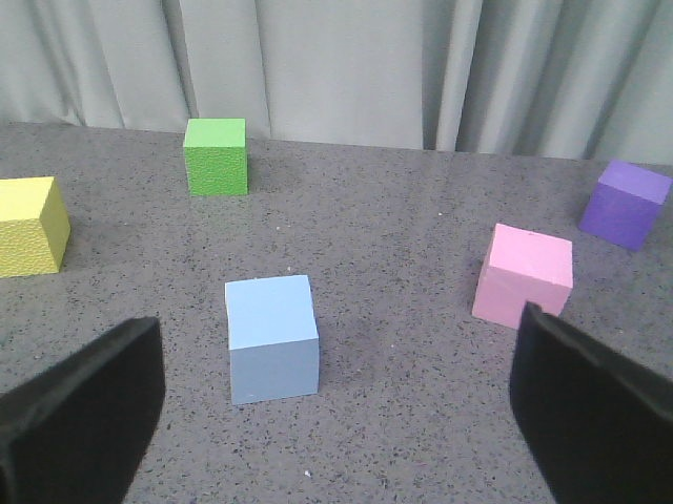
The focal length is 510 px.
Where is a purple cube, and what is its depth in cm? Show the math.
Location: (627, 200)
Opposite edges: (610, 240), (640, 167)
Apparent size = sqrt((640 - 610)^2 + (240 - 167)^2) = 79 px
Physical size: about 8.0 cm
Distance = focal length * physical size / apparent size = 510 * 8.0 / 79 = 51.6 cm
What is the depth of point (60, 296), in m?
0.429
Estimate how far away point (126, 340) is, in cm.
8.6
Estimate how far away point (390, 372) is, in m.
0.389
